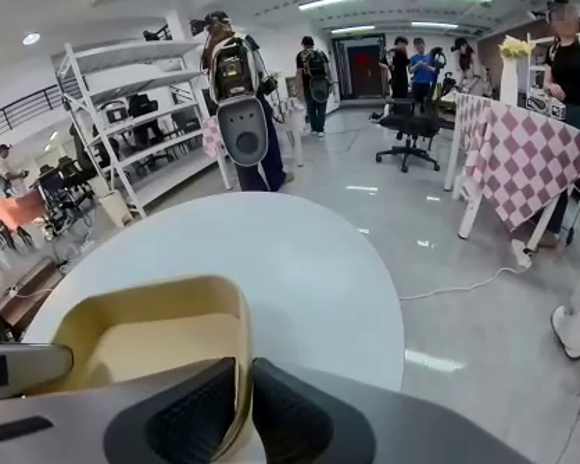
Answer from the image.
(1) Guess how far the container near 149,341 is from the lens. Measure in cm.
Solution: 12
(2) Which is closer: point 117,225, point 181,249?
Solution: point 181,249
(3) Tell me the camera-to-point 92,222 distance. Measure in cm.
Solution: 180
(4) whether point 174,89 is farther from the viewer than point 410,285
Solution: yes
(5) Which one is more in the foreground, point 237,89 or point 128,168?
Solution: point 237,89
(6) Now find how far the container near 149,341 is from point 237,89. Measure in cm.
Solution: 158
